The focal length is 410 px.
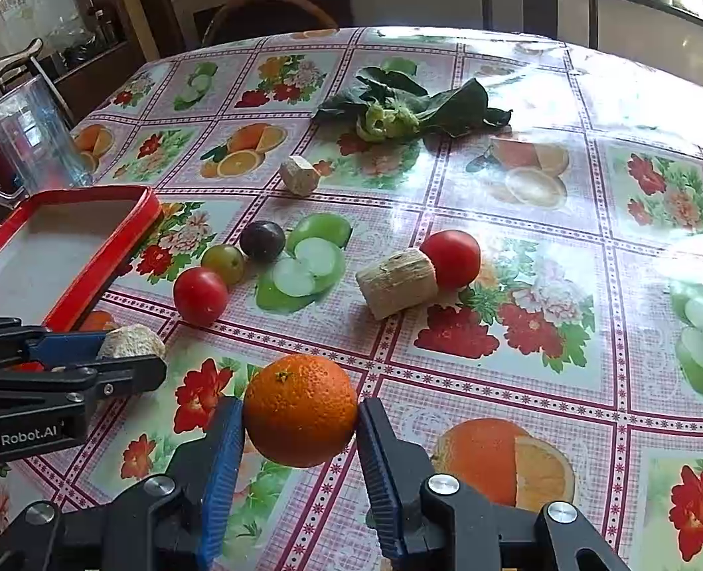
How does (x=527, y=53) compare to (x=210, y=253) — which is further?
(x=527, y=53)

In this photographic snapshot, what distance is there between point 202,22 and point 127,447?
6.631ft

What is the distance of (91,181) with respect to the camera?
0.392 metres

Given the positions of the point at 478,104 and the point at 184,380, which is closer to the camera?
the point at 184,380

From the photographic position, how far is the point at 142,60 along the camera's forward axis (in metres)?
1.359

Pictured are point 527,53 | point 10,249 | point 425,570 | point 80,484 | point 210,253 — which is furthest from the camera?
point 527,53

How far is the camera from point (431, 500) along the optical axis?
2.94 inches

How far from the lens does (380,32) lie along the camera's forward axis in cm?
42.3

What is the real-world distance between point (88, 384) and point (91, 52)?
160.9cm

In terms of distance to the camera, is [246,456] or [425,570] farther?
[246,456]

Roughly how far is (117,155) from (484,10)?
1251mm

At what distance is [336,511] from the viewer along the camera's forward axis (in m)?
0.145

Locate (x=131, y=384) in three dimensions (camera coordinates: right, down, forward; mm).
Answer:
(-101, 46, 166)

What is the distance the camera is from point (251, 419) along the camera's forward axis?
11.1cm

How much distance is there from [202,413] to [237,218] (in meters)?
0.153

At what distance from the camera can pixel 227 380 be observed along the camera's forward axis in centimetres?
19.4

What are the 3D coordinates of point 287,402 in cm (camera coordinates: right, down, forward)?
(-1.7, 3.2, 10.9)

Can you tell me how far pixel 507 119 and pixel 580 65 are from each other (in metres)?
0.170

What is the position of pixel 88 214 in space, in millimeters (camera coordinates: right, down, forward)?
(-241, -70, 319)

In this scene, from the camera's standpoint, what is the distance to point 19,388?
0.365 ft

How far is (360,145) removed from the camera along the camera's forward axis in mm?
332

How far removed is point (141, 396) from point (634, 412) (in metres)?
0.251

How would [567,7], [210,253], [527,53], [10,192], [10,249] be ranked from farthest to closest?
[567,7]
[10,192]
[527,53]
[10,249]
[210,253]
